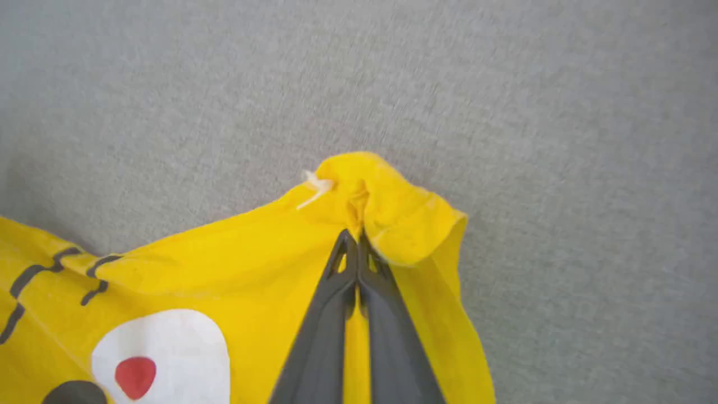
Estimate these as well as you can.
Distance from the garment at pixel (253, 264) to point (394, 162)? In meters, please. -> 0.090 meters
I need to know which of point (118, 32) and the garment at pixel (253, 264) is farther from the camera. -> point (118, 32)
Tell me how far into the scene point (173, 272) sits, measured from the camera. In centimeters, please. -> 15.1 centimeters
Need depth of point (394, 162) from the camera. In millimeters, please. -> 144 millimeters
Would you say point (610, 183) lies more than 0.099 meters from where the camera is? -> yes
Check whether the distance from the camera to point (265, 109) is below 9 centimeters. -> no
